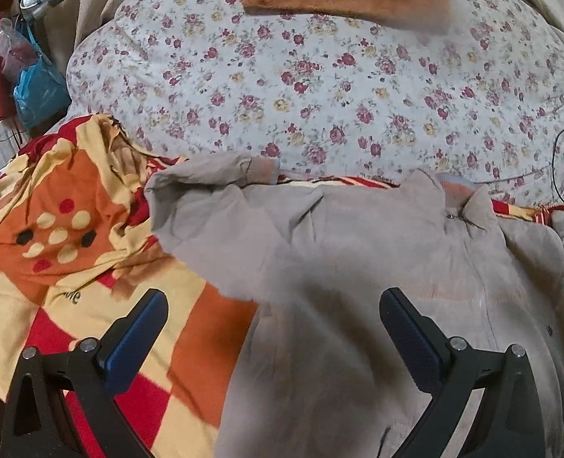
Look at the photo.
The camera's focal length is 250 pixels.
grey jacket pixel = (368, 261)
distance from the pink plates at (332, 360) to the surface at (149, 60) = No pink plates in view
